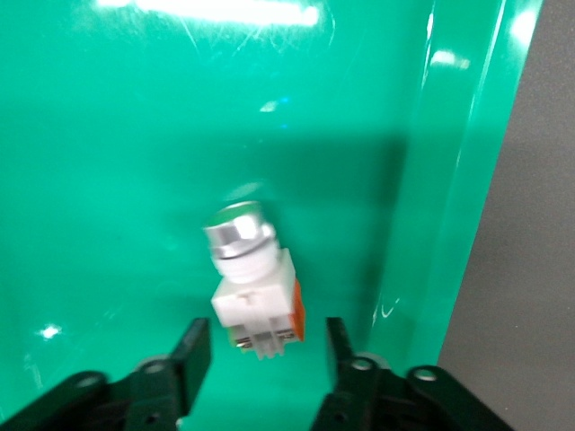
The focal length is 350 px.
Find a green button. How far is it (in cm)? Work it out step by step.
Location: (252, 278)
Edge pixels: (228, 205), (274, 355)
Size in pixels = √((274 - 228)² + (355 - 205)²) = 157 px
Real size ≈ 6.9 cm
Distance = focal length × real size / size in pixels = 350 × 6.9 / 157 = 15.4 cm
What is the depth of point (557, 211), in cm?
16.3
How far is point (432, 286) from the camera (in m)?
0.15
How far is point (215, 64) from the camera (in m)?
0.14
